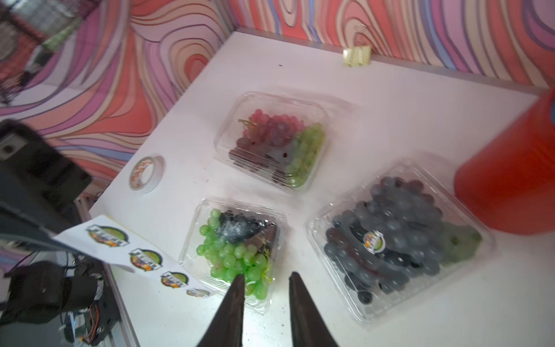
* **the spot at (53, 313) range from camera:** 36.2cm
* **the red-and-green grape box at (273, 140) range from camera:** 36.0cm
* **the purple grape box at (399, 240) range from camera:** 23.1cm
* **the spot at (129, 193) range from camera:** 54.8cm
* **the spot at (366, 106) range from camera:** 38.9cm
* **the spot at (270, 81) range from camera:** 51.5cm
